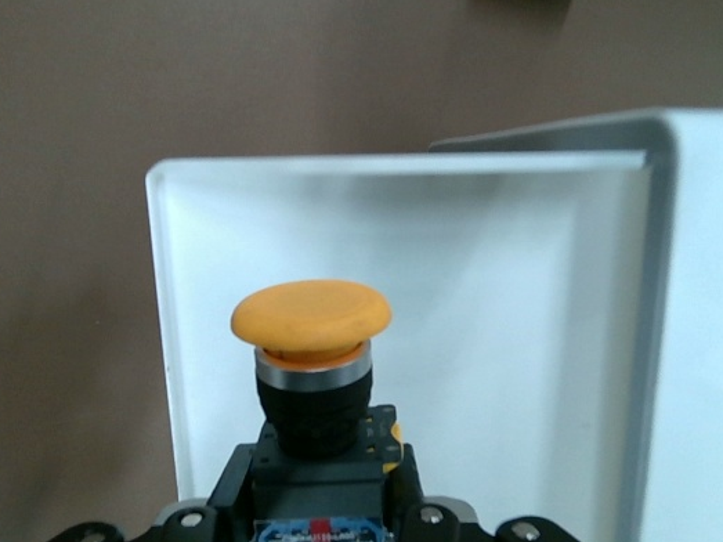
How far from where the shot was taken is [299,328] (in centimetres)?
12.5

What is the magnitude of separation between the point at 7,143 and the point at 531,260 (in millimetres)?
383

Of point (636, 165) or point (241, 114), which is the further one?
point (241, 114)

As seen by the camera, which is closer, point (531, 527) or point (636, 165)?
point (531, 527)

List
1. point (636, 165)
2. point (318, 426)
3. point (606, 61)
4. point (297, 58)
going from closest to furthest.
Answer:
point (318, 426) → point (636, 165) → point (297, 58) → point (606, 61)

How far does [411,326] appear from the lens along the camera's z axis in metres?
0.229

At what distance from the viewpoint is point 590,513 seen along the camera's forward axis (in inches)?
9.11

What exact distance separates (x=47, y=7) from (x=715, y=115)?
41.4cm

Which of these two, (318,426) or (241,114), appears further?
(241,114)

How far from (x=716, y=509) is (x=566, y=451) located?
0.215 ft

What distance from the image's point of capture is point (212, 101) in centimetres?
40.3

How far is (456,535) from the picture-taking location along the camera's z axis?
10.9cm

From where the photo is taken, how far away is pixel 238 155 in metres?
0.414

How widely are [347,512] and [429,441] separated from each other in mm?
121

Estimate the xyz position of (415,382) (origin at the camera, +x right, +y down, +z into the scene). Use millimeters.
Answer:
(24, 49, 237)

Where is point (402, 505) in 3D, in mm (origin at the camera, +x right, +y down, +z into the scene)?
(10, 55, 124)

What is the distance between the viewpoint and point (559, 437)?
239mm

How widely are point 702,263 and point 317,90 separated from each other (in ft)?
1.037

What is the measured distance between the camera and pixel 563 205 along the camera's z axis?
20.7 cm

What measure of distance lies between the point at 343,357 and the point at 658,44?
446 millimetres

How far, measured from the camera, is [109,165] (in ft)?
1.322

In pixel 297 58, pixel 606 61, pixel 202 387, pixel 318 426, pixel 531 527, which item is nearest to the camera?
pixel 531 527

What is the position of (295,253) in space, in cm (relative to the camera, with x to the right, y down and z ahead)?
(-2.7, -0.7, 21.5)
